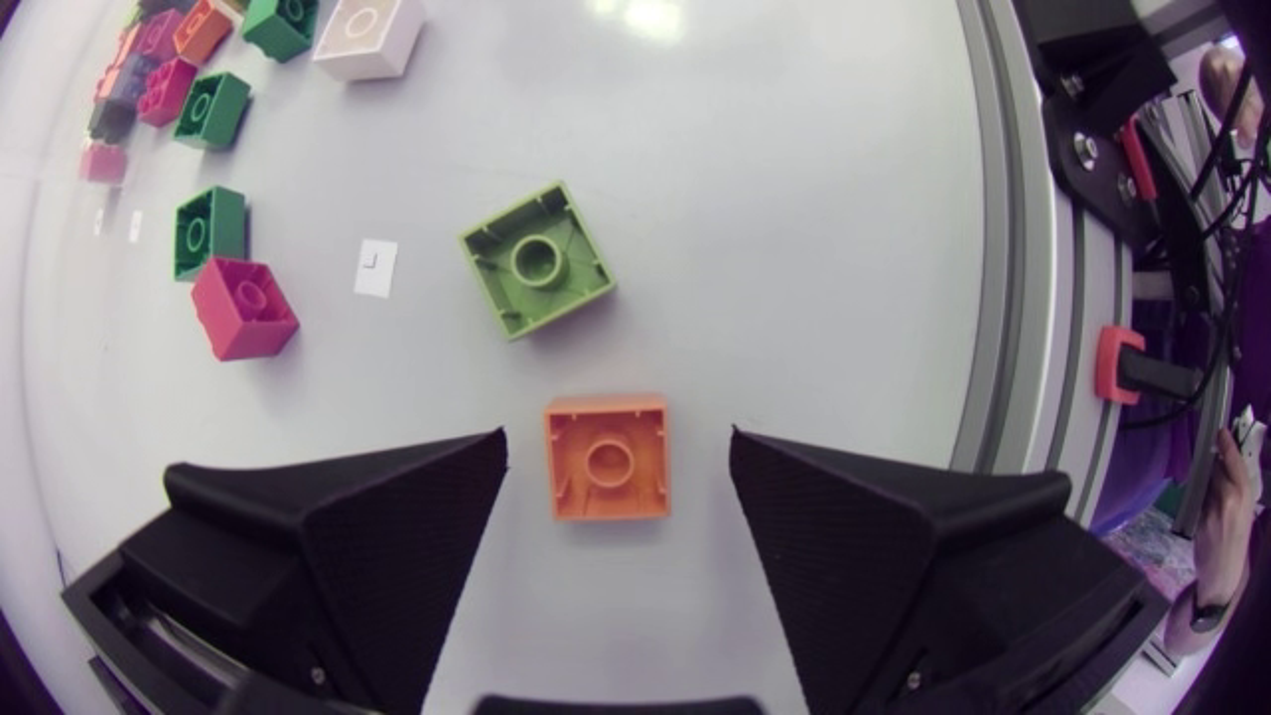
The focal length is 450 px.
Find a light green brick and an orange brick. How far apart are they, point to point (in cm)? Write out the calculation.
Light green brick: pixel (537, 259), depth ≈ 11.9 cm
Orange brick: pixel (608, 455), depth ≈ 11.5 cm
Difference across the image ≈ 5.6 cm
Depth difference = 11.9 - 11.5 = 0.4 cm
Total distance = √(difference across the image² + depth difference²) = √(5.6² + 0.4²) = 5.6 cm
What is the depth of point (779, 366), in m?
0.133
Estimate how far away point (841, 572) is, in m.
0.056
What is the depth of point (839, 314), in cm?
13.3
